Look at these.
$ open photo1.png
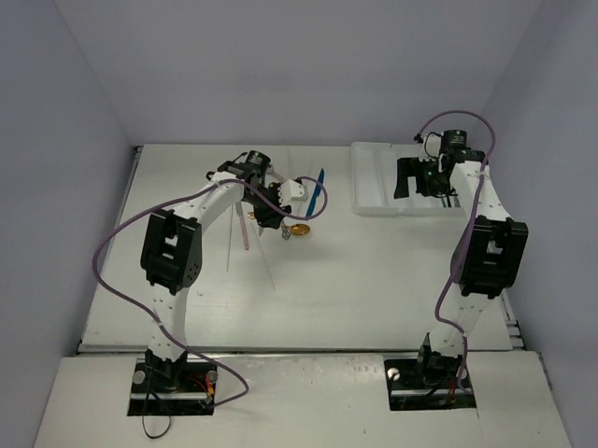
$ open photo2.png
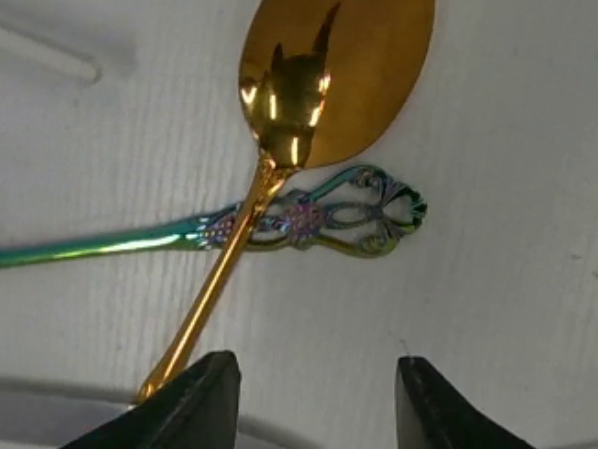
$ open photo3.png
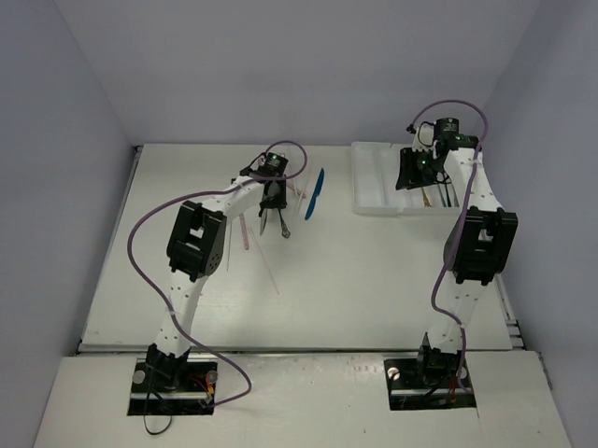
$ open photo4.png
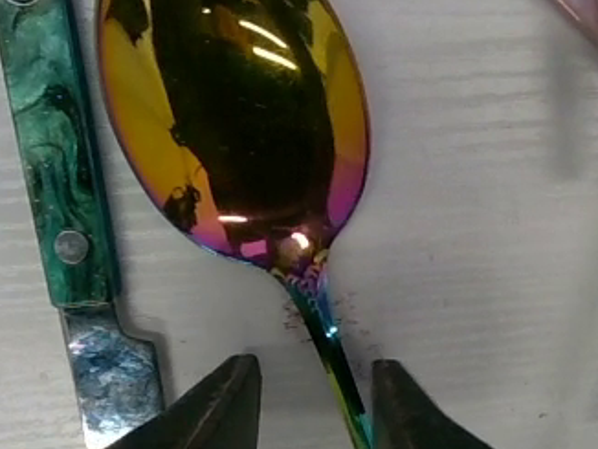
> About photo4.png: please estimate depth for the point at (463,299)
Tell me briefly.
It's about 146 millimeters away.
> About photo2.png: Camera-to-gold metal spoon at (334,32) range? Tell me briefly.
Roughly 171 millimeters from the viewpoint.
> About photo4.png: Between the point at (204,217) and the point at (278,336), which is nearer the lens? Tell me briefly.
The point at (204,217).
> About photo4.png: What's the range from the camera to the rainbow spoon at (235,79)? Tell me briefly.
Its depth is about 114 millimeters.
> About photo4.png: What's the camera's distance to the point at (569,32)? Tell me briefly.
135 millimeters, roughly.
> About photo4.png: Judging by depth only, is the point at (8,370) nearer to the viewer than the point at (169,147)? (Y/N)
N.
